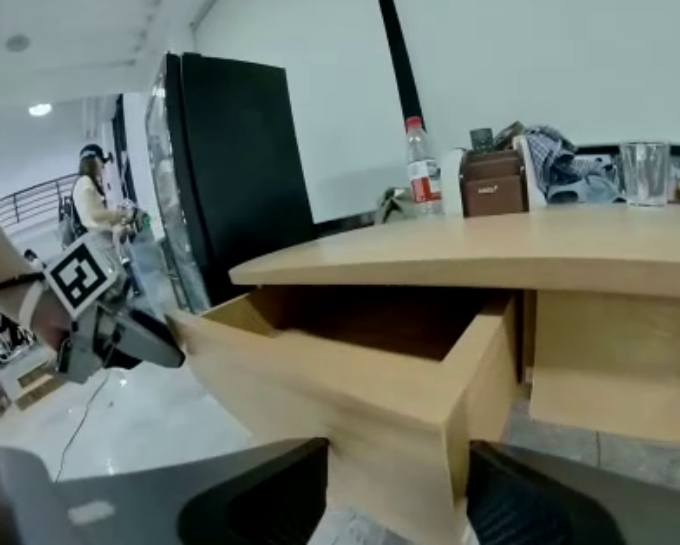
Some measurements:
> Figure out whether the spot at (476, 169) or the spot at (295, 191) is nearer the camera.
the spot at (476, 169)
> The brown box at (493, 188) is how far from the camera?
33.7 centimeters
> What depth does the camera see the spot at (335, 77) at?
111.7 centimeters
> Please tell me the depth of the spot at (387, 153) as seen from the camera.
106.2 centimeters
